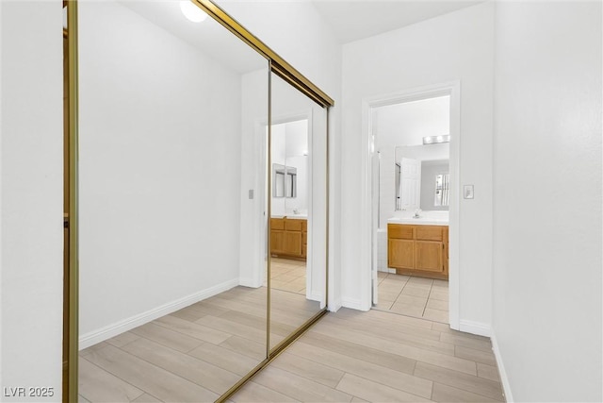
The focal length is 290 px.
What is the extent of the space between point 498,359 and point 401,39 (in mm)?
2605

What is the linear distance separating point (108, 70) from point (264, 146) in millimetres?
957

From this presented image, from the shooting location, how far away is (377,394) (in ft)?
5.03

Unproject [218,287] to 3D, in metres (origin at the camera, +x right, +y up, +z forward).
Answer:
(-0.46, -0.47, 1.58)

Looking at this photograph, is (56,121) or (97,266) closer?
(56,121)

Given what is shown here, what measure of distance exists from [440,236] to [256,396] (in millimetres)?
3009

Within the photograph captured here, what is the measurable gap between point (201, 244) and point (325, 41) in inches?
82.5

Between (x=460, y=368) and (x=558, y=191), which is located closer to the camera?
(x=558, y=191)

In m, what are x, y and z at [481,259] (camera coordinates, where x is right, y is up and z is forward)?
(1.42, -0.45, 2.26)

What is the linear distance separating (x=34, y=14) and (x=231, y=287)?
1.37m

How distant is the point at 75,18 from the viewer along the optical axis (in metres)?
0.88

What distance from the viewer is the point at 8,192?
0.74m

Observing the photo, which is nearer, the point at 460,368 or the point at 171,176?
the point at 171,176

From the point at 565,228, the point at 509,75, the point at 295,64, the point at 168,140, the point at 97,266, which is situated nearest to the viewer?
the point at 565,228

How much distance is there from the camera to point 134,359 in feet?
3.81

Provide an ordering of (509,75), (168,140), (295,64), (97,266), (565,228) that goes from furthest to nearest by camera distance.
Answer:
(295,64), (509,75), (168,140), (97,266), (565,228)

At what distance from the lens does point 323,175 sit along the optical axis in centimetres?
263

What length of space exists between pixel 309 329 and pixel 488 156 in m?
1.97

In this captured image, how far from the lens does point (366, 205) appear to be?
8.91 feet

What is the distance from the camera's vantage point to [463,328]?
2.30 meters

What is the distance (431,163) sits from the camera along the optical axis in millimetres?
4234

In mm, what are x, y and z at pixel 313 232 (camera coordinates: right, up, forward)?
(106, -279, 2574)

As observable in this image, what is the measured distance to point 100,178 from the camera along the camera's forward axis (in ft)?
3.26
